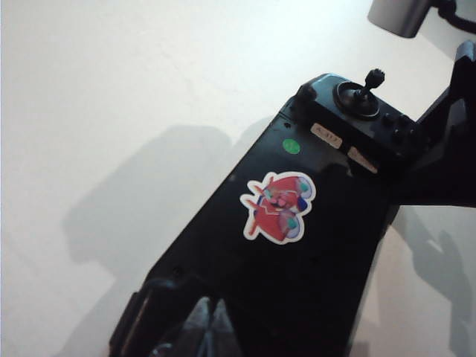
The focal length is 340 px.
> Given the gripper's current pointing direction, how far ahead of the fingertips is the red sticker at (278, 204)? Use a full sentence.
Ignoring sideways offset, the red sticker at (278, 204) is ahead of the fingertips along the approach axis by 2.8 inches.
> Looking at the image, how far left or right of the fingertips is the red sticker at (278, 204)? Use a full sentence.
The off-center distance of the red sticker at (278, 204) from the gripper centerline is 1.0 inches right.
